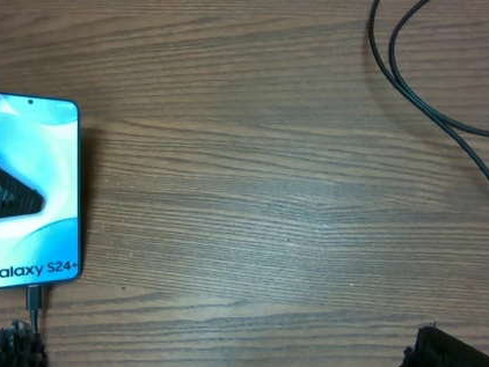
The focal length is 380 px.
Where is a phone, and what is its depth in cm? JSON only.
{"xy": [28, 129], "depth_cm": 30.1}
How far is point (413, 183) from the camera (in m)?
0.33
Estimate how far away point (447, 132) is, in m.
0.34
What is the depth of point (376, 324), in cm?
31.1
